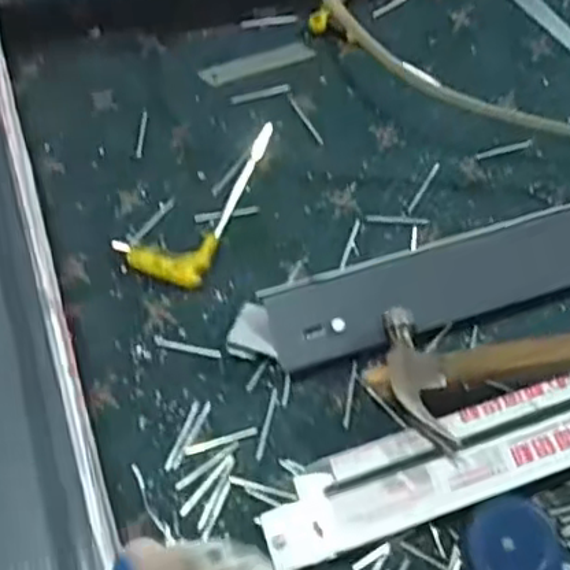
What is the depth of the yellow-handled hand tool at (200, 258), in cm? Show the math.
Opposite edges: (112, 248), (273, 124)
Physical span across the view ~ 16.4 cm
Span in pixels = sqrt((273 - 112)**2 + (248 - 124)**2) = 203 px
Focal length ~ 790 px
Distance from the camera = focal length * physical span / span in pixels = 790 * 16.4 / 203 = 63.8 cm
